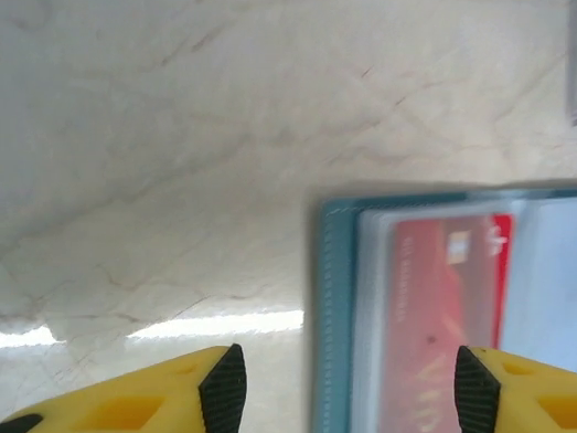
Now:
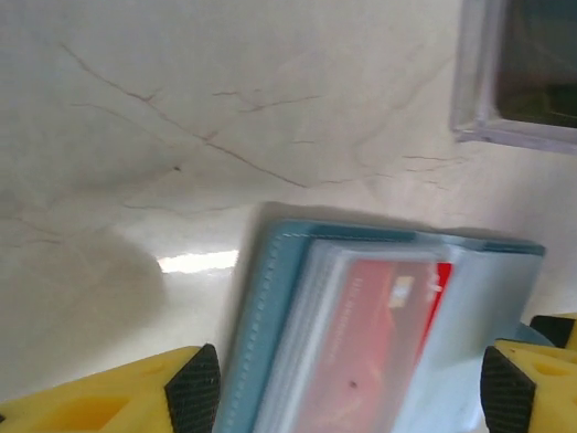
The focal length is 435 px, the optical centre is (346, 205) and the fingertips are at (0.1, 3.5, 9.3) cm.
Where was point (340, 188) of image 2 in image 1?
[476, 162]
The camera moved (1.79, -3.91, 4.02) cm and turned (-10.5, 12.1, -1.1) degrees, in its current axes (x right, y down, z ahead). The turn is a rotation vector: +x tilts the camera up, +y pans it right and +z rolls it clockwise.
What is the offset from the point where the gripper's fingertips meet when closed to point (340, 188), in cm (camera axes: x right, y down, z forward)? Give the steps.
Same point in image 1: (476, 162)
Lens distortion: small
Without the rotation = (476, 162) rotated by (10.5, -12.1, 1.1) degrees = (385, 84)
Disparity in y = 84 - 188 = -104 px
Pixels from centre = 84 - 205 = -121 px
Depth = (focal length × move down - pixels from centre × move ahead) / disparity = (435 × (-3.91) - (-121) × 4.02) / (-104) = (-1700.85 - (-486.42)) / (-104) = -1214.43 / (-104) = 11.7 cm
Right of the camera = (x - centre x) × depth / focal length = (340 - 346) × 11.7 / 435 = -0.2 cm
Down from the camera = (y - centre y) × depth / focal length = (188 - 205) × 11.7 / 435 = -0.5 cm
Offset = (right, down, depth) - fingertips = (-0.2, -0.5, 11.7) - (0.1, 3.5, 9.3) = (-0.3, -4.0, 2.4) cm
Is that point where the fingertips would close? no
